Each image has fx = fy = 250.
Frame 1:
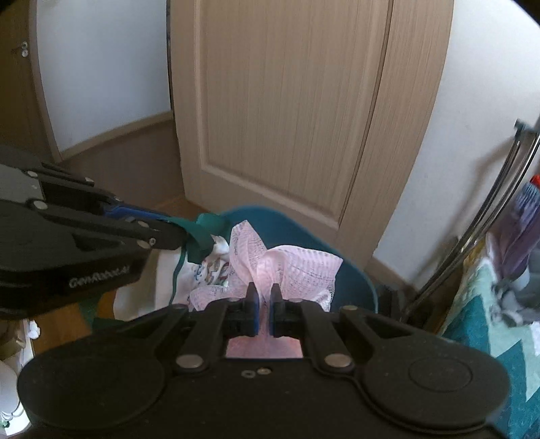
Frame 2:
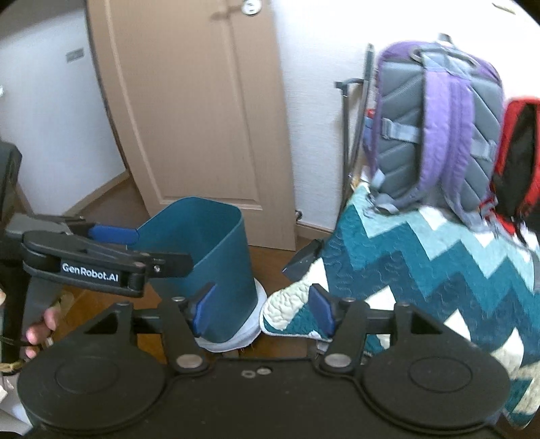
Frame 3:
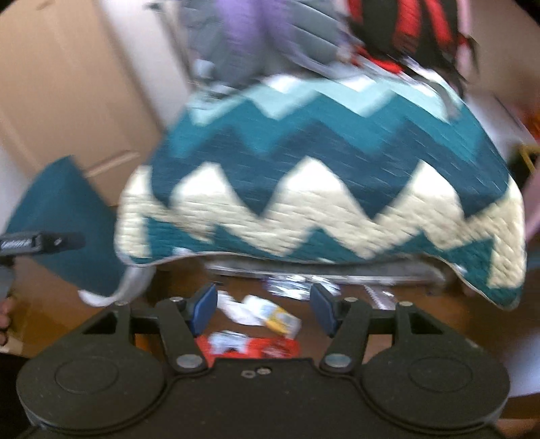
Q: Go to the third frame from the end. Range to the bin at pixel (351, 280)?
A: 11 inches.
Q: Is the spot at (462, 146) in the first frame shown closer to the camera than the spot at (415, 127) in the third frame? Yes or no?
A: No.
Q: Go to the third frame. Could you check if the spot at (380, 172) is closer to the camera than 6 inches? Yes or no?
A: No.
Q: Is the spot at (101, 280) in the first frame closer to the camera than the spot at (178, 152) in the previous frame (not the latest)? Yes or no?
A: Yes.
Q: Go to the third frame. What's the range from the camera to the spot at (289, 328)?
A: 21 inches.
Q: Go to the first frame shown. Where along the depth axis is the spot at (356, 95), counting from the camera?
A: 18 inches.
